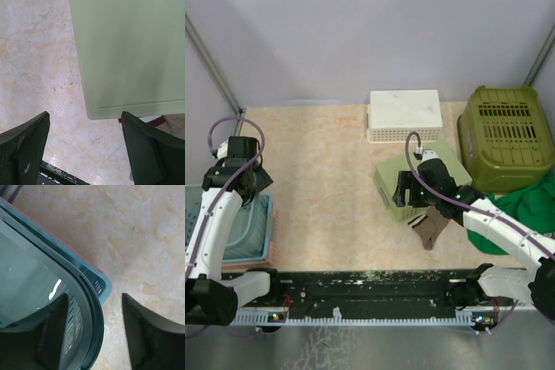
The along-axis distance from the fingertips to the pale green plastic box at <140, 54> works out to 6cm.
Lining my fingers up with the pale green plastic box at <140, 54> takes a sideways move of 6cm to the right.
